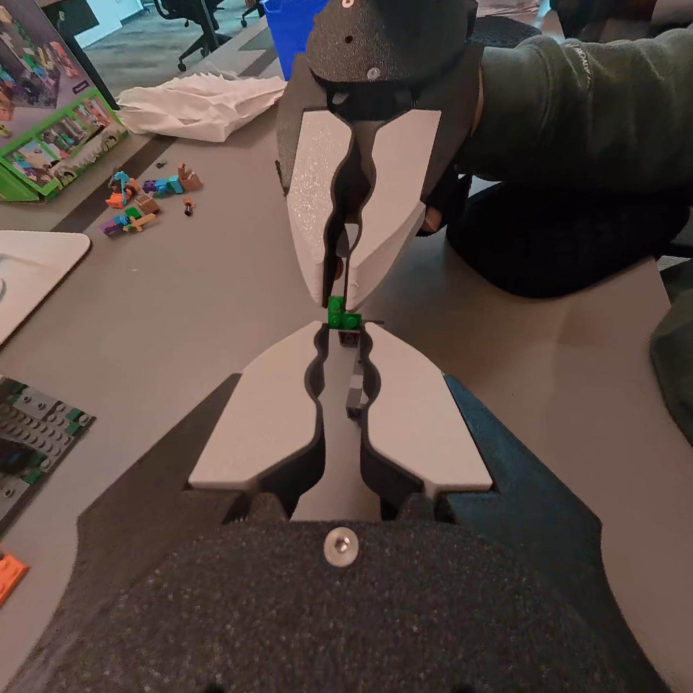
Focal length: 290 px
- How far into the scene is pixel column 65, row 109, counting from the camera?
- approx. 15.3 inches
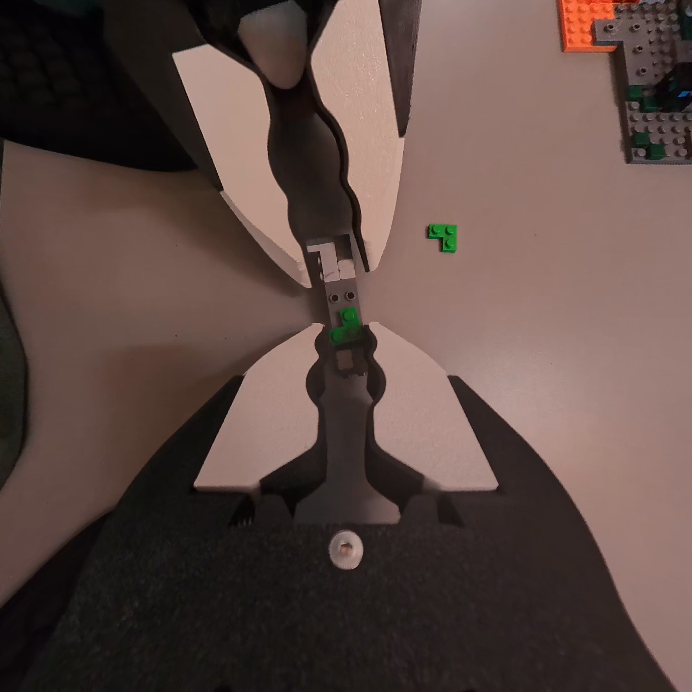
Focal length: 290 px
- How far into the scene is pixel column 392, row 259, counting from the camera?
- approx. 6.8 inches
